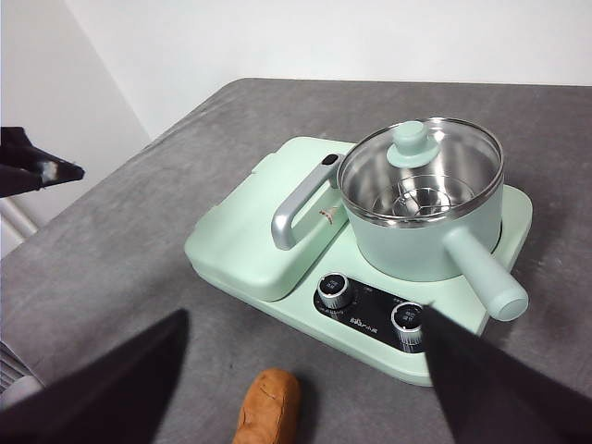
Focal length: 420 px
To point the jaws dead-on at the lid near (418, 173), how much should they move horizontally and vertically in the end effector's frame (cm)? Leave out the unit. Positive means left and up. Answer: -11.2, -3.2
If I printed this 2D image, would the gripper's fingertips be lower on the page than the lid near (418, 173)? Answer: yes
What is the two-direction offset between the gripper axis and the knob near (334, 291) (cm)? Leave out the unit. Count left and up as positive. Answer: -3.0, -14.4
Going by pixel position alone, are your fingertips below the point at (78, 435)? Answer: no
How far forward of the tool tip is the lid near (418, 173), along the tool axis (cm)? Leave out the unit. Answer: 29.1
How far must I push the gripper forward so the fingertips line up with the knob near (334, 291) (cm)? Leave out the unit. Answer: 25.7
